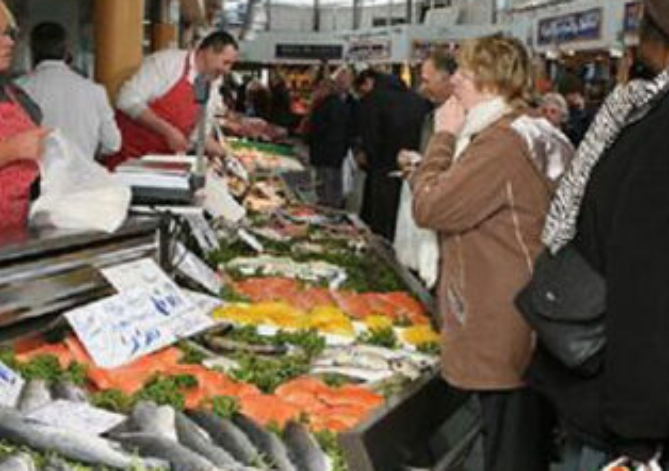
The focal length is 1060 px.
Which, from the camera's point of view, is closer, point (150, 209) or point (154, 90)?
point (150, 209)

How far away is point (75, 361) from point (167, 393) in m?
0.42

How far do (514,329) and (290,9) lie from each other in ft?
128

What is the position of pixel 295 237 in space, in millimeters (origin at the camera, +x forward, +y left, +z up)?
(6943, 253, -13)

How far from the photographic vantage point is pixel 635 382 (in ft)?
9.09

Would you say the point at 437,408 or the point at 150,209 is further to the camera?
the point at 150,209

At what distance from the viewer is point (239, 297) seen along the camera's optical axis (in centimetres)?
484

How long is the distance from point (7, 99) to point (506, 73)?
180 cm

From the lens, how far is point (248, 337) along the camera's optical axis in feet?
13.4

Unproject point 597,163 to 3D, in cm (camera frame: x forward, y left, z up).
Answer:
(296, -75, 21)

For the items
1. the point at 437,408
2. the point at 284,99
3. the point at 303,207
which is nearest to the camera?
the point at 437,408

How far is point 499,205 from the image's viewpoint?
375 centimetres

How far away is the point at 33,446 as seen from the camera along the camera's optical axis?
8.38ft

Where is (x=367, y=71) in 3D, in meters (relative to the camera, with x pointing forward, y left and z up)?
(12.15, -0.38, 1.88)

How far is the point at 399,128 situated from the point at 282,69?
2926 cm

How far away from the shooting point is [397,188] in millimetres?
11115

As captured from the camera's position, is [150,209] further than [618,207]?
Yes

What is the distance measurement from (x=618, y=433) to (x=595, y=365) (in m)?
0.24

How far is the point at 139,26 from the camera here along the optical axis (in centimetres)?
1022

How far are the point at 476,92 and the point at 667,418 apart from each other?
5.32ft

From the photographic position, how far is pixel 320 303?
4886mm

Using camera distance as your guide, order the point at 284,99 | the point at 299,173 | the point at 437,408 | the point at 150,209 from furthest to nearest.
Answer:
the point at 284,99 > the point at 299,173 > the point at 150,209 > the point at 437,408

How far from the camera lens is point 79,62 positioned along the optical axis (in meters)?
25.9
